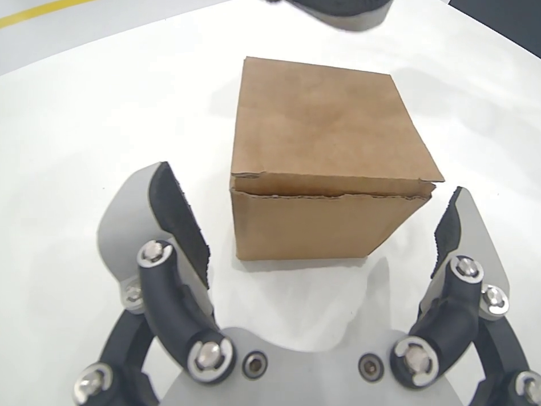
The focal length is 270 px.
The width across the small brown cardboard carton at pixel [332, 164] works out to 3.4 inches.
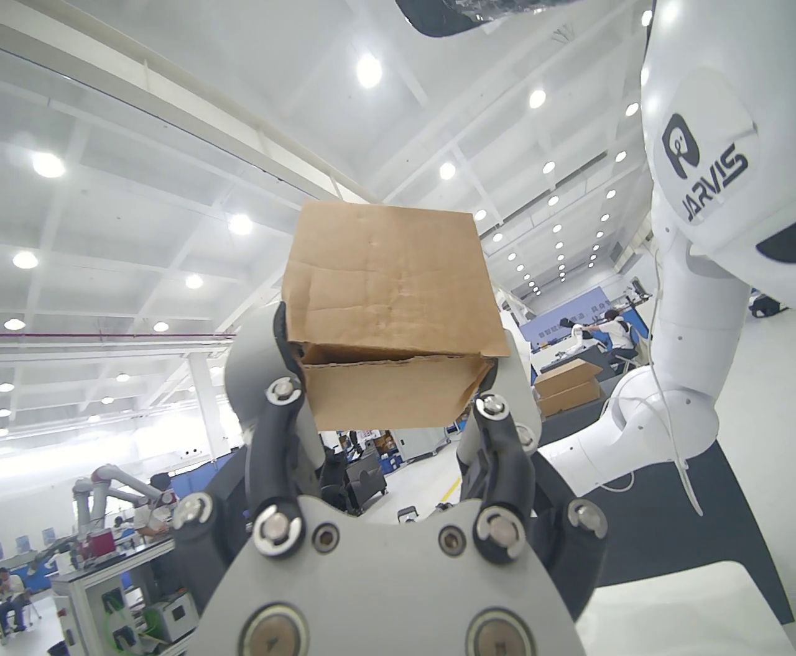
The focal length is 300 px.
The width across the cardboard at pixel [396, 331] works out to 3.0 inches.
